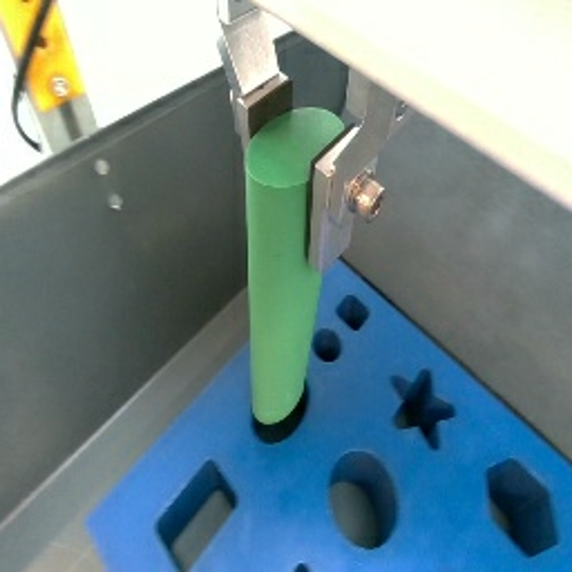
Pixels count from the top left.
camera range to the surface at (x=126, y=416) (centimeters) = 27.9
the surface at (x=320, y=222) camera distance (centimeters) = 12.1
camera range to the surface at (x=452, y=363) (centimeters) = 25.8
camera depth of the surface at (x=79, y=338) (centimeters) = 24.4
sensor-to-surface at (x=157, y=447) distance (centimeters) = 22.0
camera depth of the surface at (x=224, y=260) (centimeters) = 32.0
